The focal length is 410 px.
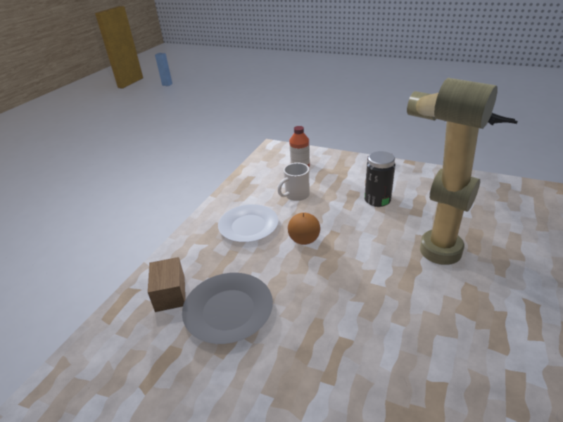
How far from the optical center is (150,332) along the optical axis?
0.799 meters

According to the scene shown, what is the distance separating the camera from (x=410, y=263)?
906 millimetres

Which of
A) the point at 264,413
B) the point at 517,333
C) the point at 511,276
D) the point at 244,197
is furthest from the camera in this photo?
the point at 244,197

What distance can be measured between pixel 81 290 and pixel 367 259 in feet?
4.591

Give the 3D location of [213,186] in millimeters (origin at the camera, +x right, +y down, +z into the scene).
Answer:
(-400, -143, 2403)

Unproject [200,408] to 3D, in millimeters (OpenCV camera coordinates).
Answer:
(-132, 324, 670)

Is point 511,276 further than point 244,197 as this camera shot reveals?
No

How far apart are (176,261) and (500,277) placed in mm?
682

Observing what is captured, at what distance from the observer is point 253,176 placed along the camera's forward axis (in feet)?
4.081

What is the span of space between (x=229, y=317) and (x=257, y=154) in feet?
2.211

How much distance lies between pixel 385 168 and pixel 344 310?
384 millimetres

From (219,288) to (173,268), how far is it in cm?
10.5

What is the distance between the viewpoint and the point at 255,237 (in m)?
0.992

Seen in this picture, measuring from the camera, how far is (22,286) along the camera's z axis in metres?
1.833

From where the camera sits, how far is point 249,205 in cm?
109.9

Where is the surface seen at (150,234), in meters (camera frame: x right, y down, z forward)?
(-0.664, 0.120, 2.077)

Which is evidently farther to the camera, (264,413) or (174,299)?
(174,299)

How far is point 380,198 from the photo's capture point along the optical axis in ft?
3.465

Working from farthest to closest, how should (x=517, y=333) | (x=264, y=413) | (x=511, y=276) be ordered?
(x=511, y=276) → (x=517, y=333) → (x=264, y=413)

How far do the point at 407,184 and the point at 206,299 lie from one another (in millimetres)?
651

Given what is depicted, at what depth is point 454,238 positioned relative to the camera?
87.3cm

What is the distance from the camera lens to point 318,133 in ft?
9.450

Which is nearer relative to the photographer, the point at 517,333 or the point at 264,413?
the point at 264,413
